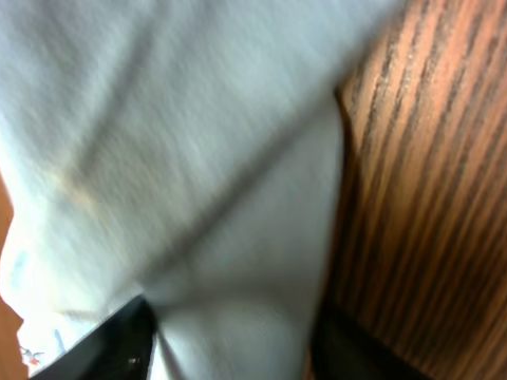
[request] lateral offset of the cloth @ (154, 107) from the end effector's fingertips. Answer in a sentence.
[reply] Centering the tool tip on the cloth calls for a sideways translation of 21 mm left.
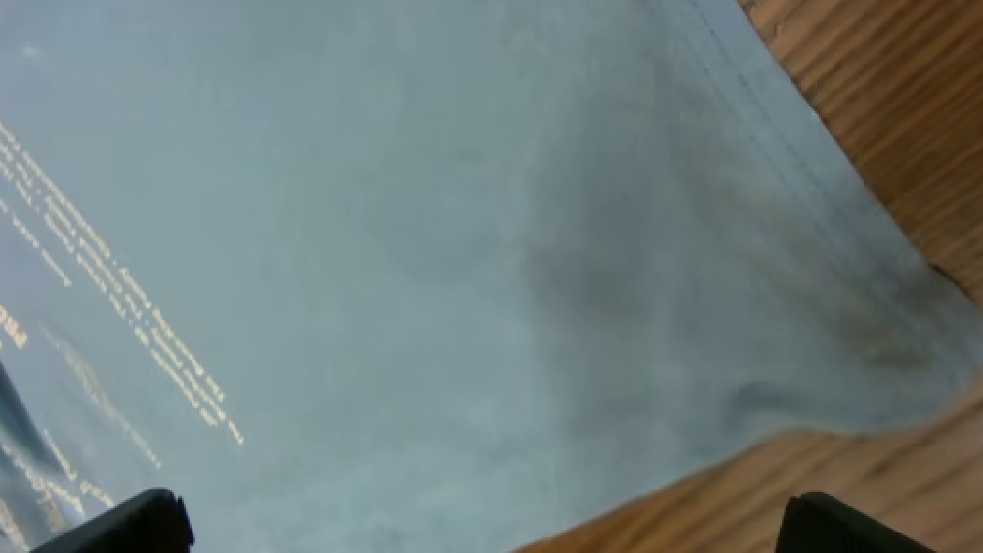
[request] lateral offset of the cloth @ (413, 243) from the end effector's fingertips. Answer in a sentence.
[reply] Centering the tool tip on the cloth calls for a sideways translation of 25 mm left.
